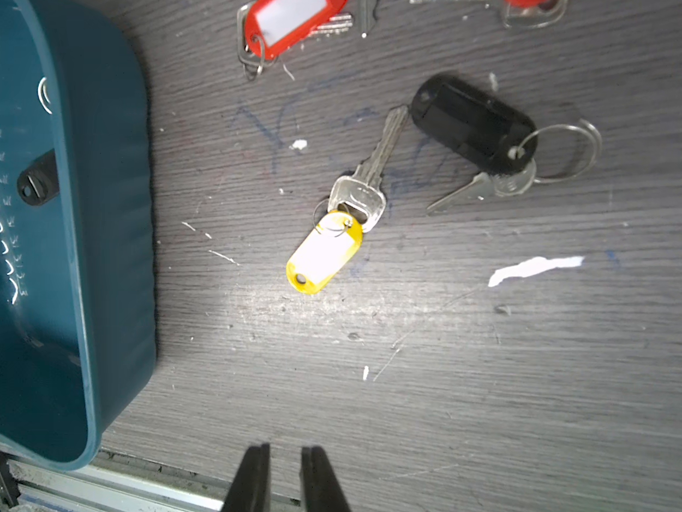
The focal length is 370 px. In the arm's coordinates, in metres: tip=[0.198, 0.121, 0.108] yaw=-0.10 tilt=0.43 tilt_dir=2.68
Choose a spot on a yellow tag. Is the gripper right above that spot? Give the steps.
Yellow tag: at (330, 243)
Going straight down, the gripper lands at: (378, 301)
Offset right in the picture ≈ -0.024 m
Offset up in the picture ≈ 0.028 m
Picture right, in the arm's axes = (cos(yaw), sin(yaw)) = (cos(-0.10), sin(-0.10)) = (0.995, -0.100)
Picture up, in the arm's axes = (-sin(yaw), cos(yaw)) = (0.100, 0.995)
Move = offset right · picture right + offset up · picture up = -0.024 · (0.995, -0.100) + 0.028 · (0.100, 0.995) = (-0.021, 0.030) m
Goal = tip + move = (0.198, 0.121) + (-0.021, 0.030) = (0.177, 0.151) m
Distance to move = √((-0.021)² + 0.030²) = 0.037 m
Lined up (within 0.02 m)? 0.037 ≥ 0.02, so no
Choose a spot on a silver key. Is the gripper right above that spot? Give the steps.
Silver key: at (356, 193)
Going straight down, the gripper lands at: (378, 301)
Offset right in the picture ≈ -0.013 m
Offset up in the picture ≈ 0.050 m
Picture right, in the arm's axes = (cos(yaw), sin(yaw)) = (cos(-0.10), sin(-0.10)) = (0.995, -0.100)
Picture up, in the arm's axes = (-sin(yaw), cos(yaw)) = (0.100, 0.995)
Move = offset right · picture right + offset up · picture up = -0.013 · (0.995, -0.100) + 0.050 · (0.100, 0.995) = (-0.008, 0.051) m
Goal = tip + move = (0.198, 0.121) + (-0.008, 0.051) = (0.190, 0.172) m
Distance to move = √((-0.008)² + 0.051²) = 0.052 m
Lined up (within 0.02 m)? 0.052 ≥ 0.02, so no
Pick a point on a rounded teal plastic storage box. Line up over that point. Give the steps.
Rounded teal plastic storage box: at (25, 286)
Going straight down, the gripper lands at: (378, 301)
Offset right in the picture ≈ -0.256 m
Offset up in the picture ≈ -0.028 m (measured in the arm's xy plane; from this camera angle, the point appears above the landing spot)
Picture right, in the arm's axes = (cos(yaw), sin(yaw)) = (cos(-0.10), sin(-0.10)) = (0.995, -0.100)
Picture up, in the arm's axes = (-sin(yaw), cos(yaw)) = (0.100, 0.995)
Move = offset right · picture right + offset up · picture up = -0.256 · (0.995, -0.100) + (-0.028) · (0.100, 0.995) = (-0.258, -0.002) m
Goal = tip + move = (0.198, 0.121) + (-0.258, -0.002) = (-0.060, 0.119) m
Distance to move = √((-0.258)² + (-0.002)²) = 0.258 m
Lined up to begin with (within 0.02 m)? 0.258 ≥ 0.02, so no
